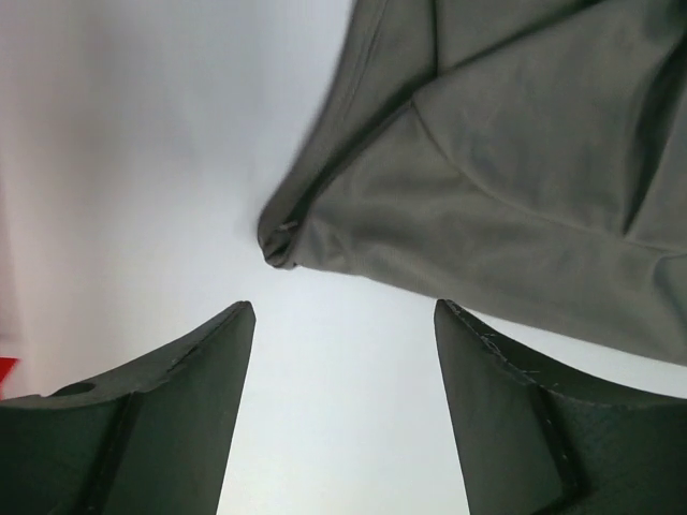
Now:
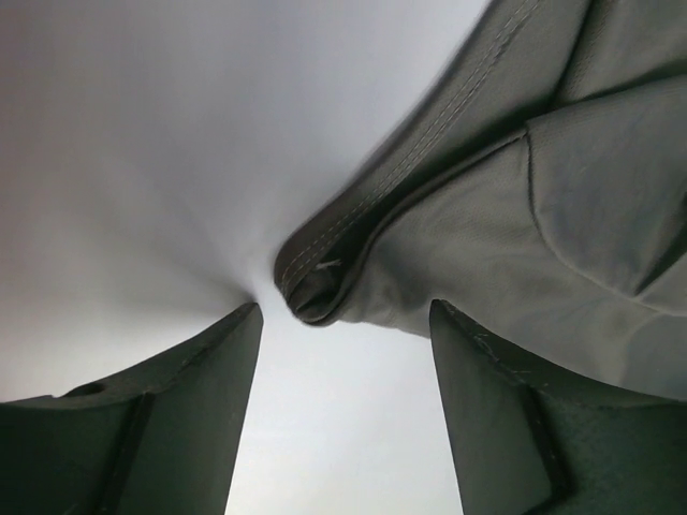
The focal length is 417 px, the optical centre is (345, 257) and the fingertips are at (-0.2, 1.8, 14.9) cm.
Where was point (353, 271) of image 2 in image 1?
[300, 229]
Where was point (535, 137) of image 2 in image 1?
[418, 105]
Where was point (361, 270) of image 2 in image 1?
[304, 228]
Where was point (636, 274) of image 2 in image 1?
[616, 214]
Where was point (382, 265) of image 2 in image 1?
[324, 222]
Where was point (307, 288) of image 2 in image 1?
[273, 243]
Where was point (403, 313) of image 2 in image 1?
[357, 259]
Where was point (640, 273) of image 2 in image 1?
[620, 212]
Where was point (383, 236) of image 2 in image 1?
[319, 201]
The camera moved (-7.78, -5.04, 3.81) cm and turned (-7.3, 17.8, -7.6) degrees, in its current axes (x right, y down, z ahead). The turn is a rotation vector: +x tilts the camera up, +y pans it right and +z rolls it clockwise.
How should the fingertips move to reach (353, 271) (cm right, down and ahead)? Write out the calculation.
In image 1: (300, 229)
Lens distortion: small
Without the rotation = (300, 229) rotated by (7.3, -17.8, 7.6) degrees = (166, 154)
Shift in x = 166 − 353 = -187 px
Pixels from centre = 166 − 345 = -179 px
Depth = (focal length × move right − pixels from centre × move ahead) / shift = (417 × (-7.78) − (-179) × 3.81) / (-187) = (-3244.26 − (-681.99)) / (-187) = -2562.27 / (-187) = 13.7 cm
Right of the camera = (x − centre x) × depth / focal length = (353 − 345) × 13.7 / 417 = 0.3 cm
Down from the camera = (y − centre y) × depth / focal length = (271 − 257) × 13.7 / 417 = 0.5 cm
Offset = (right, down, depth) − fingertips = (0.3, 0.5, 13.7) − (-0.2, 1.8, 14.9) = (0.5, -1.3, -1.2) cm
Would closing now pinch that exact spot? maybe
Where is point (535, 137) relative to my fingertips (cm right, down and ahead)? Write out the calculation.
In image 1: (418, 105)
Lens distortion: small
Without the rotation = (418, 105) rotated by (7.3, -17.8, 7.6) degrees = (312, 47)
Shift in x = 312 − 535 = -223 px
Pixels from centre = 312 − 345 = -33 px
Depth = (focal length × move right − pixels from centre × move ahead) / shift = (417 × (-7.78) − (-33) × 3.81) / (-223) = (-3244.26 − (-125.73)) / (-223) = -3118.53 / (-223) = 14.0 cm
Right of the camera = (x − centre x) × depth / focal length = (535 − 345) × 14.0 / 417 = 6.4 cm
Down from the camera = (y − centre y) × depth / focal length = (137 − 257) × 14.0 / 417 = -4.0 cm
Offset = (right, down, depth) − fingertips = (6.4, -4.0, 14.0) − (-0.2, 1.8, 14.9) = (6.6, -5.8, -0.9) cm
Would closing now pinch that exact spot? no
